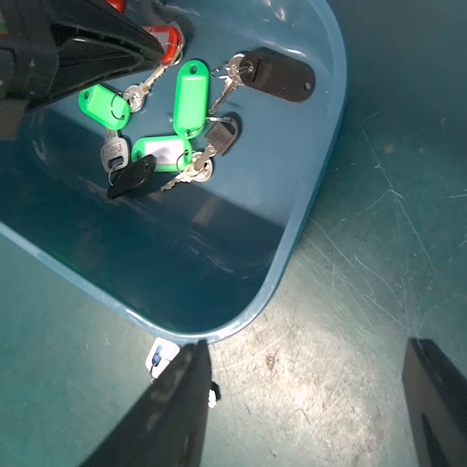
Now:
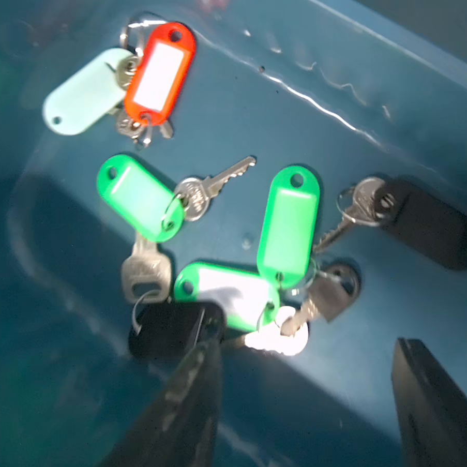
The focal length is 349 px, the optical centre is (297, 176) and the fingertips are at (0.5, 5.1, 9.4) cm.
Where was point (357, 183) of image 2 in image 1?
[228, 61]
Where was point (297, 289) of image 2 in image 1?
[200, 138]
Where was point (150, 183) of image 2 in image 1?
[109, 95]
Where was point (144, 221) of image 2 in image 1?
[108, 118]
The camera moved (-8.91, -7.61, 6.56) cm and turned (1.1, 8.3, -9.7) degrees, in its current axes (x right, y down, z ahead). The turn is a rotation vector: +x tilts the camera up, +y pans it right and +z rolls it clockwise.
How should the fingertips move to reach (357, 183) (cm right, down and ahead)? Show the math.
Same point in image 1: (228, 61)
Lens distortion: small
Corrected for the turn = (228, 61) rotated by (-1.1, -8.3, 9.7) degrees = (195, 50)
Parallax in x = 195 − 357 = -162 px
Pixels from centre = 195 − 297 = -102 px
Depth = (focal length × move right − pixels from centre × move ahead) / parallax = (349 × (-8.91) − (-102) × 6.56) / (-162) = (-3109.59 − (-669.12)) / (-162) = -2440.47 / (-162) = 15.1 cm
Right of the camera = (x − centre x) × depth / focal length = (357 − 297) × 15.1 / 349 = 2.6 cm
Down from the camera = (y − centre y) × depth / focal length = (183 − 176) × 15.1 / 349 = 0.3 cm
From the fingertips = (right, down, depth) − fingertips = (2.6, 0.3, 15.1) − (0.5, 5.1, 9.4) = (2.1, -4.8, 5.7) cm
Between the fingers? no
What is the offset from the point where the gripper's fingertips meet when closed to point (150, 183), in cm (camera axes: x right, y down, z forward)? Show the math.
Same point in image 1: (109, 95)
Lens distortion: small
Corrected for the turn = (109, 95) rotated by (-1.1, -8.3, 9.7) degrees = (57, 57)
Parallax in y = 57 − 183 = -126 px
Pixels from centre = 57 − 176 = -119 px
Depth = (focal length × move down − pixels from centre × move ahead) / parallax = (349 × (-7.61) − (-119) × 6.56) / (-126) = (-2655.89 − (-780.64)) / (-126) = -1875.25 / (-126) = 14.9 cm
Right of the camera = (x − centre x) × depth / focal length = (150 − 297) × 14.9 / 349 = -6.3 cm
Down from the camera = (y − centre y) × depth / focal length = (183 − 176) × 14.9 / 349 = 0.3 cm
From the fingertips = (right, down, depth) − fingertips = (-6.3, 0.3, 14.9) − (0.5, 5.1, 9.4) = (-6.8, -4.8, 5.5) cm
Between the fingers? no
